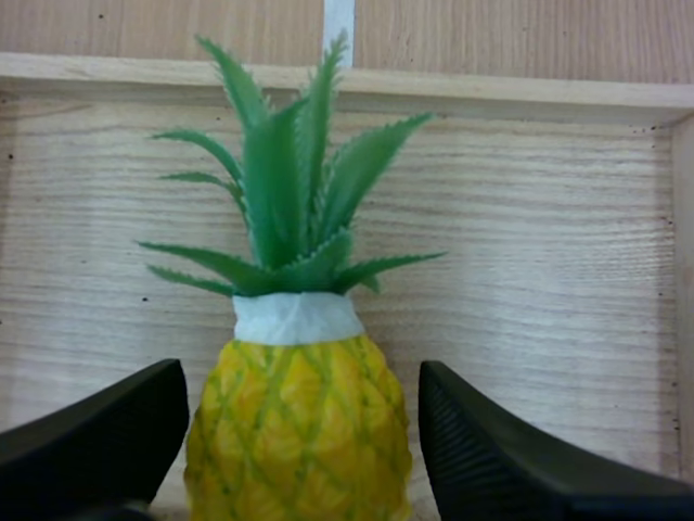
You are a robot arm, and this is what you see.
Question: depth of the point at (148, 403)
Measure in mm.
Answer: 97 mm

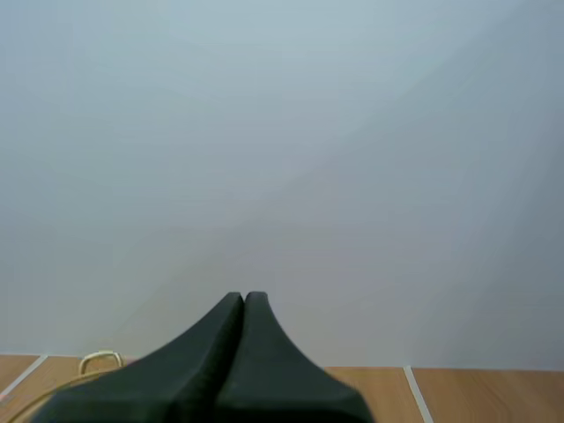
Question: depth of the point at (101, 268)
Measure in mm.
Answer: 535 mm

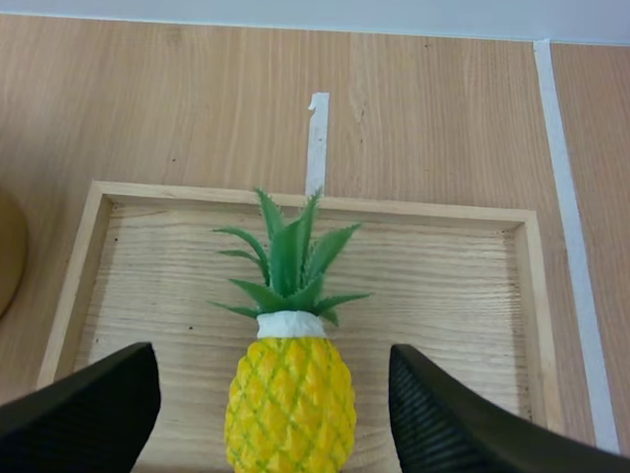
Question: depth of the point at (532, 270)
Measure in mm.
Answer: 227 mm

